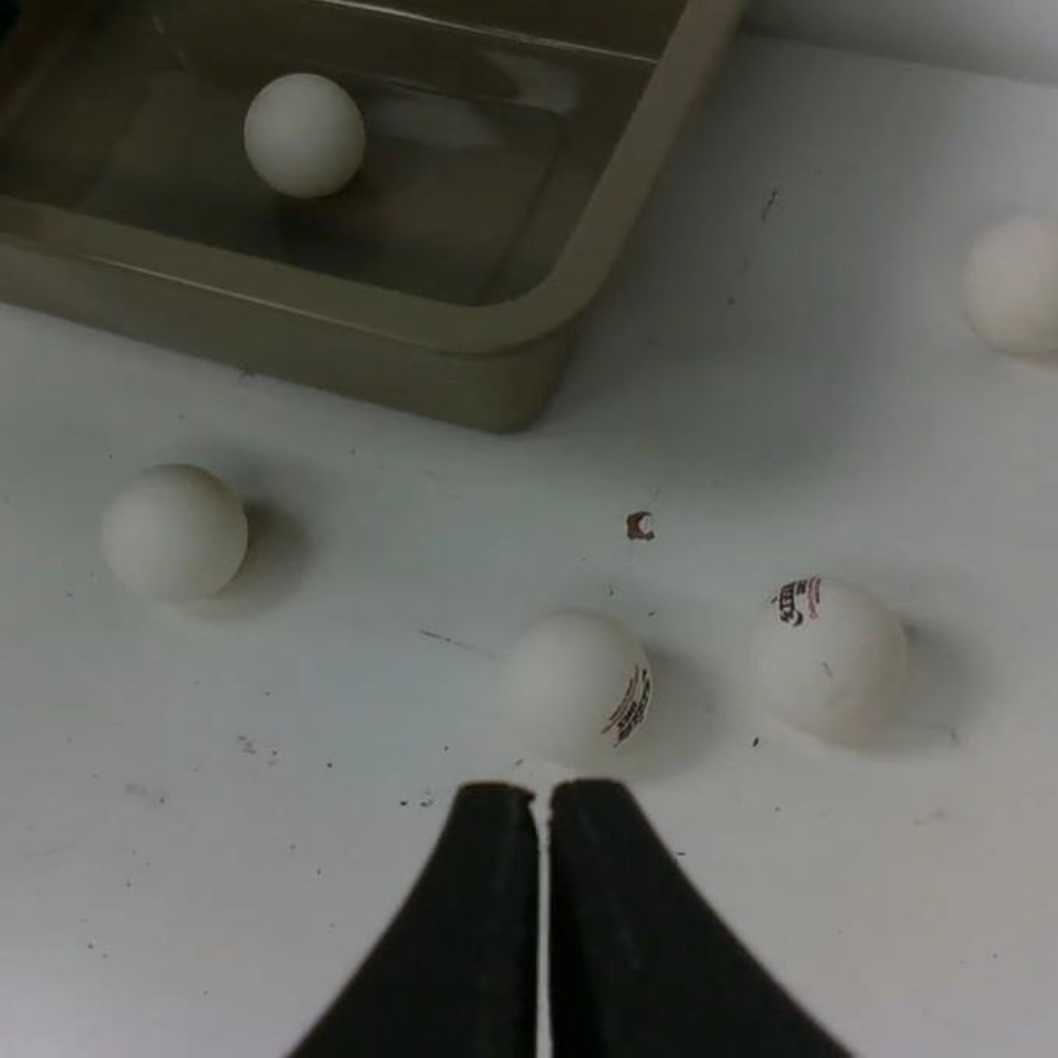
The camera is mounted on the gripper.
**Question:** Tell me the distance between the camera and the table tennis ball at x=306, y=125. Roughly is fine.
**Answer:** ~46 cm

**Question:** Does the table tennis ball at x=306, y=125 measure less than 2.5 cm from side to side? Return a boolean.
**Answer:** False

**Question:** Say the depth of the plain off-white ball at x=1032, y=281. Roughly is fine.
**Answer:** ~40 cm

